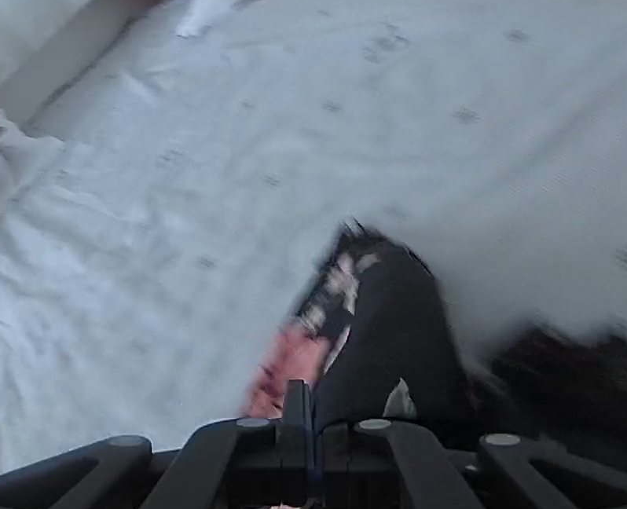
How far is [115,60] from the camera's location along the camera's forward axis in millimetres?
1316

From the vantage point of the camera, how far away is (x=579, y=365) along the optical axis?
0.21 meters

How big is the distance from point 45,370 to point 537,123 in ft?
1.45

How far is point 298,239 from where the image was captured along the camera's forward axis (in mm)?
380

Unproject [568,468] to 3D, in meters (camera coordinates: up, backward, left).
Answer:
(-0.031, -0.076, -0.037)

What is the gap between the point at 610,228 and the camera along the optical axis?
0.24 metres

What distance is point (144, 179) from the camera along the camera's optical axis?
2.084 ft

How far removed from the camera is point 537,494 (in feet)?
0.23

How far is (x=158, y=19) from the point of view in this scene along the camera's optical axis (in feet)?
4.27

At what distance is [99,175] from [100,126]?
243 mm

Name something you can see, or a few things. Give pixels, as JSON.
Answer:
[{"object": "pants", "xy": [383, 318]}]

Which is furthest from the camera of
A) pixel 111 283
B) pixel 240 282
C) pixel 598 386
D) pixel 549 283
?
pixel 111 283

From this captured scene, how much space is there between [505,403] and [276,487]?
0.491 feet

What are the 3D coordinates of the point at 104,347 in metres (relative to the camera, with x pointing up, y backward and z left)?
(-0.074, -0.445, 0.167)

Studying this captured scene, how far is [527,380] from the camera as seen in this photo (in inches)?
8.48

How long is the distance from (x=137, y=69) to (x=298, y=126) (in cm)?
69.9

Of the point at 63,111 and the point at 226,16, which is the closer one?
the point at 226,16

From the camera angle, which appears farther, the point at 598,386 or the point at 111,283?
the point at 111,283
